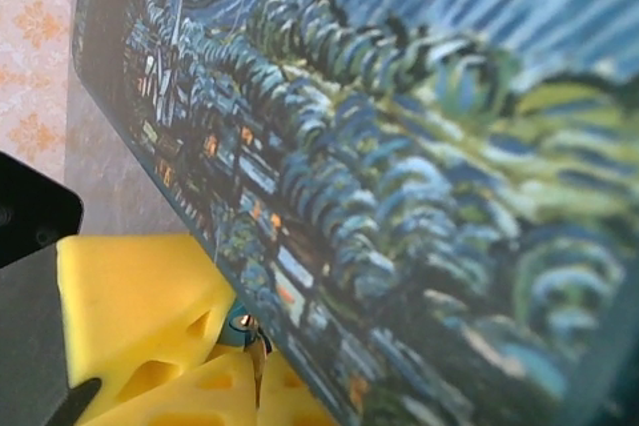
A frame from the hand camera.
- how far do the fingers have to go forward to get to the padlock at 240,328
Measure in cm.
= 1.2
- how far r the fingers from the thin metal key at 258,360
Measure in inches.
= 0.2
